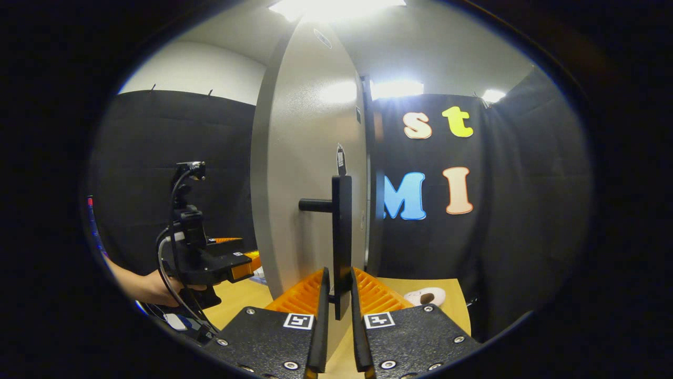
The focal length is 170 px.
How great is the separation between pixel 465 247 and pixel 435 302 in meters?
0.505

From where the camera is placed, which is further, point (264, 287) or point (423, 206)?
point (423, 206)

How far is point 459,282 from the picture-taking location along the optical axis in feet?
2.208

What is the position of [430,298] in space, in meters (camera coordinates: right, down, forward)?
(0.331, 0.424, 0.417)

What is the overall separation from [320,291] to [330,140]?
16.5cm

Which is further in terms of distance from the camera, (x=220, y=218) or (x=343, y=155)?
(x=220, y=218)

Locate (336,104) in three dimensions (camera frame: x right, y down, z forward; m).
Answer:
(-0.001, -0.136, 0.197)

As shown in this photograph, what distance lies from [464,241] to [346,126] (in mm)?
949

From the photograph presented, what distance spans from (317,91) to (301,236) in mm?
158

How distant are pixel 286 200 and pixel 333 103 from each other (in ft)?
0.521

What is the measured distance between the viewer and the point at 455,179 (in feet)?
2.635

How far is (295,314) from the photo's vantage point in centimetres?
6.3

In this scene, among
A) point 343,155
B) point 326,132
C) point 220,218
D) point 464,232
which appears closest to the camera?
point 326,132

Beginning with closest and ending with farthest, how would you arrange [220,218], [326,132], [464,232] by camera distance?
[326,132]
[220,218]
[464,232]

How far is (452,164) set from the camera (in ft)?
2.705

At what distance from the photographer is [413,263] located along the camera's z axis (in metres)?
0.825

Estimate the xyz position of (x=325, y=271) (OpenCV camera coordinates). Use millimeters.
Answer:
(-10, 76, 131)

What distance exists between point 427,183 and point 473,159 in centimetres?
37.3

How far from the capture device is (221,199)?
61.5cm

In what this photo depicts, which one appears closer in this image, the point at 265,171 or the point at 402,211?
the point at 265,171

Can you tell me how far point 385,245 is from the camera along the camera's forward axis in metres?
0.905

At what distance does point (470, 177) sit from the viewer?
0.756 meters

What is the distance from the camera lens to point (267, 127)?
0.291 ft
